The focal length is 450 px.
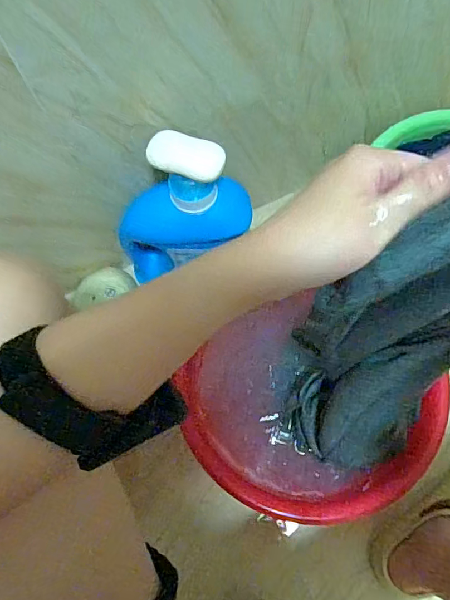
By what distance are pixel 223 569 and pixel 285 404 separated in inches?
10.31

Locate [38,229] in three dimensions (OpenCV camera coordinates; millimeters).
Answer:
(-253, -95, 603)

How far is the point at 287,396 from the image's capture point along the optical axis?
2.081 ft

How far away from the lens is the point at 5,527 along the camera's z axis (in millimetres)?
335

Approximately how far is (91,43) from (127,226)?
271mm

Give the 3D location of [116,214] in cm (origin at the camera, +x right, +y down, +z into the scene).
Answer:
(-15.3, -12.0, 62.7)

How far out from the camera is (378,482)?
55.9 centimetres

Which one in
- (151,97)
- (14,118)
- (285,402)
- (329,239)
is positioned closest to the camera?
(329,239)

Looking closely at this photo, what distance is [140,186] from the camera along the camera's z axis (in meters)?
0.60

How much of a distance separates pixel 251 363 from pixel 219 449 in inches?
4.89

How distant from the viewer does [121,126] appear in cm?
50.4

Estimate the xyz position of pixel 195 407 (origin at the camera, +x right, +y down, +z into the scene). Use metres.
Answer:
(-0.039, 0.145, 0.600)

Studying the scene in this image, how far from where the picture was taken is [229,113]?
1.841 ft

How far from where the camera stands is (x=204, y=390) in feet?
1.99

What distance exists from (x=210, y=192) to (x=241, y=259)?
0.35 metres

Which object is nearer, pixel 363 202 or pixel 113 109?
pixel 363 202

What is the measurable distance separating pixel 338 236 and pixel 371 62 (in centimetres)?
49.6

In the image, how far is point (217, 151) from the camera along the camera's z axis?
0.50 meters

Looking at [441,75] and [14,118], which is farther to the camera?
[441,75]

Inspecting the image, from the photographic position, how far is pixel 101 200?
0.60 metres

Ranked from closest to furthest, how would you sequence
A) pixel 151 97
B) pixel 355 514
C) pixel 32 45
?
1. pixel 32 45
2. pixel 151 97
3. pixel 355 514

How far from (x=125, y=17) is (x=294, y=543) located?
695 mm

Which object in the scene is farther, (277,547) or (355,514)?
(277,547)
